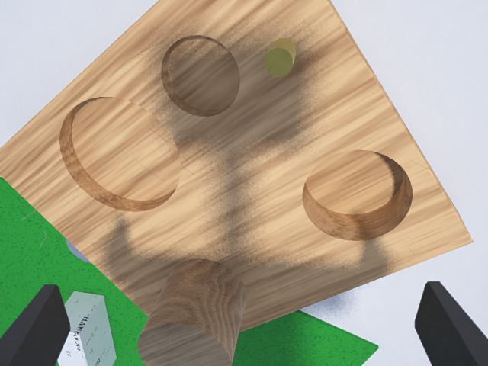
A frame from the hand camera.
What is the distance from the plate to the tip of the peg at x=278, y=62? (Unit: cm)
1.6 centimetres
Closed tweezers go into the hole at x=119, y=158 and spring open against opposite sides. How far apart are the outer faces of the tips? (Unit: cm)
5.3 centimetres
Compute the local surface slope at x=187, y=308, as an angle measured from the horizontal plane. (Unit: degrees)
90 degrees
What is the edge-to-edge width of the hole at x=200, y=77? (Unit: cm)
2.9 centimetres
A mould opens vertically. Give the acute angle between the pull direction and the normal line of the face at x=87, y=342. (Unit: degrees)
90 degrees
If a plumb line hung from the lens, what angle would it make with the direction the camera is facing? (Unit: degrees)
31 degrees
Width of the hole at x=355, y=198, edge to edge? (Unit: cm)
4.2 centimetres
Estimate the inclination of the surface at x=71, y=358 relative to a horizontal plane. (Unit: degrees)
0 degrees
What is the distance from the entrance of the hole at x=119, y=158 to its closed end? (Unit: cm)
1.0 centimetres
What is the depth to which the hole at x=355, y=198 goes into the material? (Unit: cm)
2.0 centimetres
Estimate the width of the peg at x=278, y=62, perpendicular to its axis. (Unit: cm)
0.9 centimetres
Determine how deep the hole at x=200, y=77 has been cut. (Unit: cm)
0.7 centimetres
